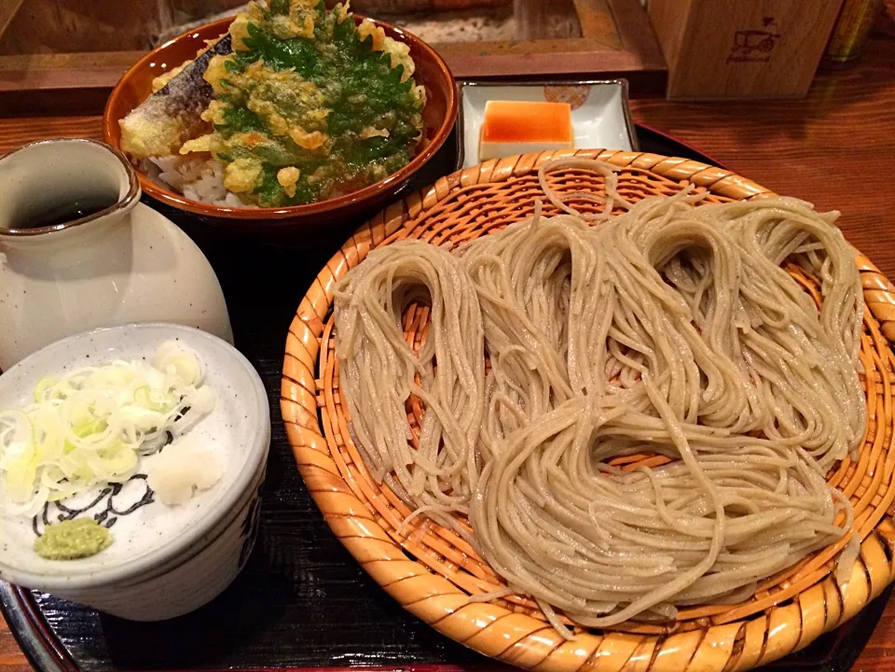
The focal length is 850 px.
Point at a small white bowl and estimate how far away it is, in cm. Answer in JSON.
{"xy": [584, 102], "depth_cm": 45.8}
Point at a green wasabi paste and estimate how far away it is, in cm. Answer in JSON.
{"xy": [73, 539], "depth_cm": 25.0}
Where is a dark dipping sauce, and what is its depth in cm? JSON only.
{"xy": [63, 211], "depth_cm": 30.0}
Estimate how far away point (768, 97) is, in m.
0.50
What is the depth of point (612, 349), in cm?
33.3
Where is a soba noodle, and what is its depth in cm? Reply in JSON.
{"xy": [614, 391], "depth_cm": 31.7}
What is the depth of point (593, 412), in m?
0.30
